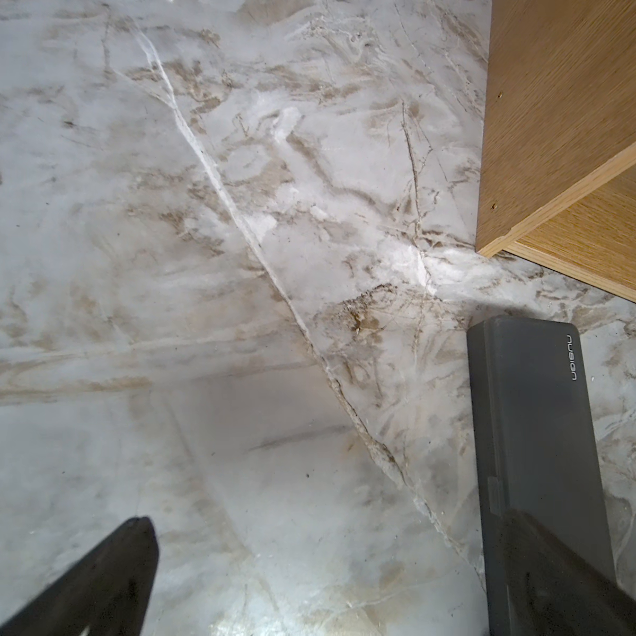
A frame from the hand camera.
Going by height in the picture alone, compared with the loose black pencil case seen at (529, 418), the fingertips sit lower.
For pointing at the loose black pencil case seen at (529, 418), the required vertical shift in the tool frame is down.
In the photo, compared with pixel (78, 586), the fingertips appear higher.
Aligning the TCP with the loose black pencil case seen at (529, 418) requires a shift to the right.
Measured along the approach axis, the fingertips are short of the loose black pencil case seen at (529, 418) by 10.0 centimetres.
